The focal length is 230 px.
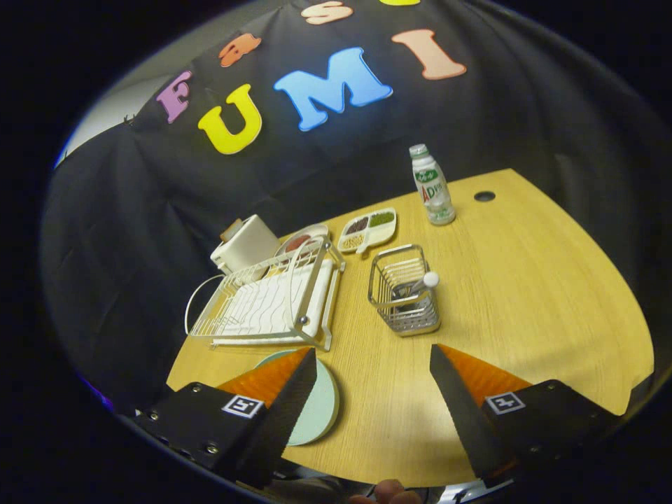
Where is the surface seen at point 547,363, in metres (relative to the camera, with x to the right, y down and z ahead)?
(0.215, 0.137, 0.133)

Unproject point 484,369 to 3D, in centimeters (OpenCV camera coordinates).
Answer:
(7.4, 7.1, 8.5)

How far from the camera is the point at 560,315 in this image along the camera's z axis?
166mm

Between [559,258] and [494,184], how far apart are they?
38.9 centimetres

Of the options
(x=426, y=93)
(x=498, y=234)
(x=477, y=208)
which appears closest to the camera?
(x=498, y=234)

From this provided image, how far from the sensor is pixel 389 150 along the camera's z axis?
0.678 m

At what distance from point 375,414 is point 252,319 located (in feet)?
1.280

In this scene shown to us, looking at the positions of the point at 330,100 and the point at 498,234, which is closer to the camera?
the point at 498,234

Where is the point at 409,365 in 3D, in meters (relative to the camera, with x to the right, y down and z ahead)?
(0.085, 0.161, 0.241)

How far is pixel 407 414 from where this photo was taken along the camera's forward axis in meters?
0.181

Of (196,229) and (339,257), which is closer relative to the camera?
(339,257)

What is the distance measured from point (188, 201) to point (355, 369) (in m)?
1.107

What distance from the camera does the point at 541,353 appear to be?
0.149 m

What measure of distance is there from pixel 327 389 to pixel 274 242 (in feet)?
1.997

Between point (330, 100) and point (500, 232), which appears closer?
point (500, 232)

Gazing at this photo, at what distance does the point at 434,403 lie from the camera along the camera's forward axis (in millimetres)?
177

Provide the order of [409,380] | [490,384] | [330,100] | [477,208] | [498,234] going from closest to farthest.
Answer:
[490,384] < [409,380] < [498,234] < [477,208] < [330,100]

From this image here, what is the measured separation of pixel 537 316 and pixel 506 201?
36.5 cm

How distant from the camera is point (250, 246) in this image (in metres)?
0.671

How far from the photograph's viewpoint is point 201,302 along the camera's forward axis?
101.8cm

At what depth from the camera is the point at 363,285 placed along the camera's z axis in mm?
430

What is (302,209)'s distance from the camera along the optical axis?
0.893 metres

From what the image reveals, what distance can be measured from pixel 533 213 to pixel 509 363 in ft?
1.207
